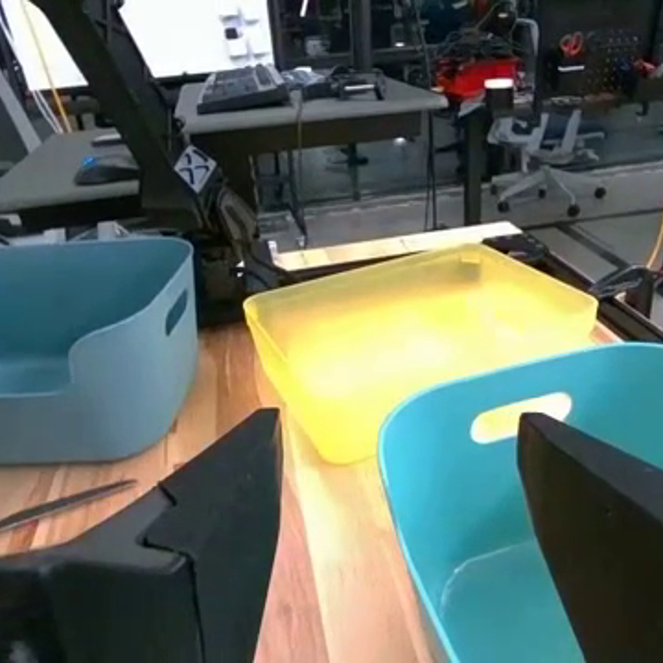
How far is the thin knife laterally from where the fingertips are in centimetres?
My estimate is 21.7 cm to the left.
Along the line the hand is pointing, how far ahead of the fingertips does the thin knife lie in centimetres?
I'd say 25.1 cm.
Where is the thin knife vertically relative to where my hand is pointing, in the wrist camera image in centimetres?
Estimate: 20.5 cm down.
